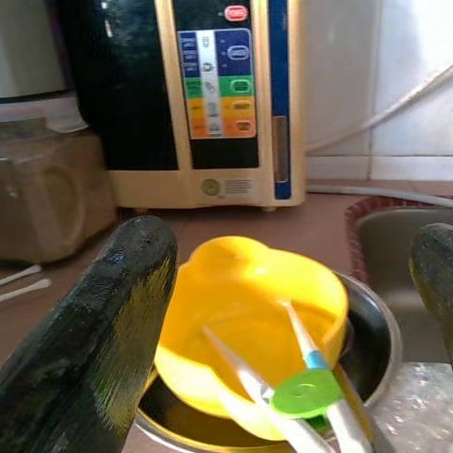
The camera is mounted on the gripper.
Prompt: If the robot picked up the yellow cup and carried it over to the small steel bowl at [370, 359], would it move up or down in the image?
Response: down

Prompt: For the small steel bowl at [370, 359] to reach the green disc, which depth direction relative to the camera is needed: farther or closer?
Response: closer

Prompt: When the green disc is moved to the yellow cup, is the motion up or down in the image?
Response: up

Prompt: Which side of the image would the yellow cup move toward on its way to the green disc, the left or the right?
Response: right

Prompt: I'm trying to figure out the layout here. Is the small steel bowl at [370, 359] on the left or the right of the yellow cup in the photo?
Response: right

